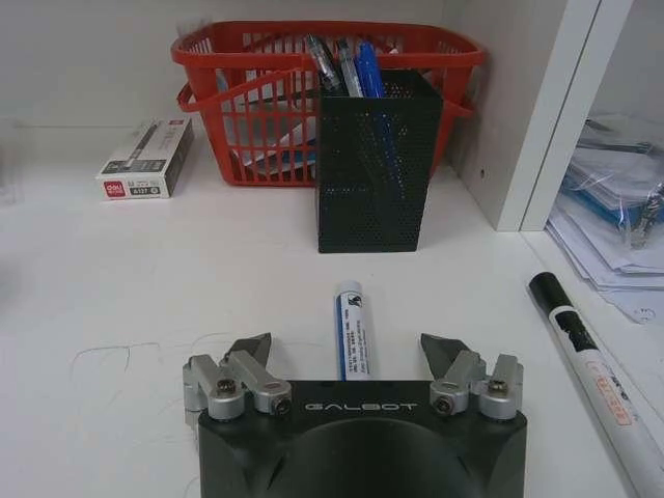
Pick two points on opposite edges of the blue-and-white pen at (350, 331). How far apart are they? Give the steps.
True size ≈ 1.5 cm
Endpoints: (337, 332), (365, 330)
Size in pixels = √((365 − 337)² + (332 − 330)²) = 28 px
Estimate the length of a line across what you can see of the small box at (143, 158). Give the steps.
True size ≈ 6.7 cm
Endpoints: (109, 159), (184, 157)
Size in pixels = √((184 − 109)² + (159 − 157)²) = 75 px
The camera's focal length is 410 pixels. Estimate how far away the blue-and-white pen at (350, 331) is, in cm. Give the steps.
Depth = focal length × true size / size in pixels = 410 × 1.5 / 28 = 22.0 cm
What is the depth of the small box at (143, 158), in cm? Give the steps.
Depth = focal length × true size / size in pixels = 410 × 6.7 / 75 = 36.6 cm
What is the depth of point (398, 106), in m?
0.23
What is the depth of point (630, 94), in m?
0.50
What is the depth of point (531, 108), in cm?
26.6
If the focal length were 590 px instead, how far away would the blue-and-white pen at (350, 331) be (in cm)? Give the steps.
Depth = focal length × true size / size in pixels = 590 × 1.5 / 28 = 31.6 cm
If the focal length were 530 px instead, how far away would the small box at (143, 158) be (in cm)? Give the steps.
Depth = focal length × true size / size in pixels = 530 × 6.7 / 75 = 47.3 cm
